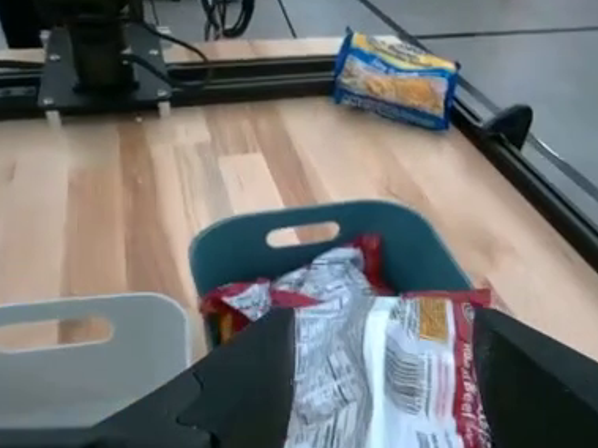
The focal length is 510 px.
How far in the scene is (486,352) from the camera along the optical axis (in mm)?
94

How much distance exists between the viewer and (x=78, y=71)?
0.543 m

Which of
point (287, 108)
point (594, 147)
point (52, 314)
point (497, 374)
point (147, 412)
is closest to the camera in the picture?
point (147, 412)

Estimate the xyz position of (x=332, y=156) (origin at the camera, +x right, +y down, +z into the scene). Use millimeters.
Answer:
(34, -67, 522)

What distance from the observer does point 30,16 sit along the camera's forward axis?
813 millimetres

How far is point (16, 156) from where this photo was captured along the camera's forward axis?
49.5 cm

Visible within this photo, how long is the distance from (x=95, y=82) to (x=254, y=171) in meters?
0.197

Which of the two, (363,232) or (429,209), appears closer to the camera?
(363,232)

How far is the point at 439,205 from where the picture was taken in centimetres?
46.8

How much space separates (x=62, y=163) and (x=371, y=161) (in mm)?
290

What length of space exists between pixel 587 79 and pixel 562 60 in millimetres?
282

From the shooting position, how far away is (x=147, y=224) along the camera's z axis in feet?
1.404

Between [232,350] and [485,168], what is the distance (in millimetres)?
489

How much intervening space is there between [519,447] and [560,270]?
372 mm

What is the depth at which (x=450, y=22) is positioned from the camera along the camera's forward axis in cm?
368.2

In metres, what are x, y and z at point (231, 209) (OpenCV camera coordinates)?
(-0.057, -0.012, 0.448)

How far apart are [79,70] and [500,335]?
54.8 centimetres

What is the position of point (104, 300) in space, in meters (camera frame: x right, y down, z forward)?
(-0.092, 0.037, 0.254)

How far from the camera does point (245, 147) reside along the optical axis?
1.735ft

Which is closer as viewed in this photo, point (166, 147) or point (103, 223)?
point (103, 223)

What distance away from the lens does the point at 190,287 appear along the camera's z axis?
1.229 ft

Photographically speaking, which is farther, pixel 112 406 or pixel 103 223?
pixel 103 223

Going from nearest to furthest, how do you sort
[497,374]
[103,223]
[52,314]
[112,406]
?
[497,374]
[52,314]
[112,406]
[103,223]
